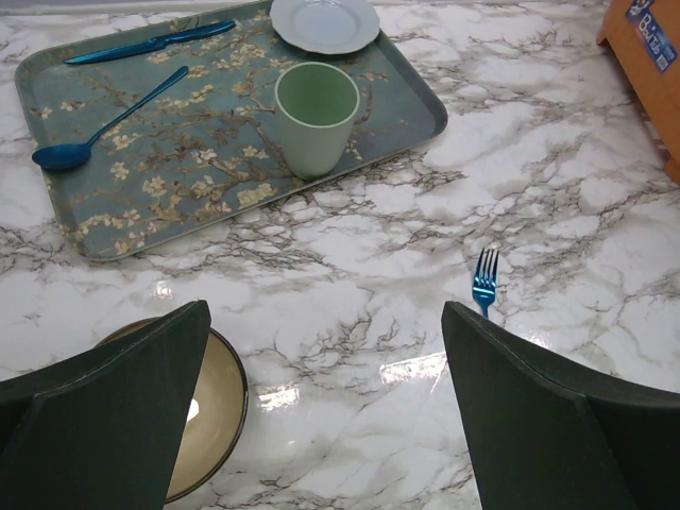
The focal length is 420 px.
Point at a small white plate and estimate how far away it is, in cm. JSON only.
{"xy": [329, 27], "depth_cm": 57.0}
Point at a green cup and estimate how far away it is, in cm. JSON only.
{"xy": [317, 96], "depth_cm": 41.6}
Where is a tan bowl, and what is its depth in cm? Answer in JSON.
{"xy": [216, 419], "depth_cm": 34.7}
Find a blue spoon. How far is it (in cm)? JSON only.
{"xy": [65, 156], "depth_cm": 42.6}
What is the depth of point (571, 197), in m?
0.499
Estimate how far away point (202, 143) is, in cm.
47.1
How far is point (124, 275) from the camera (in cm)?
40.1
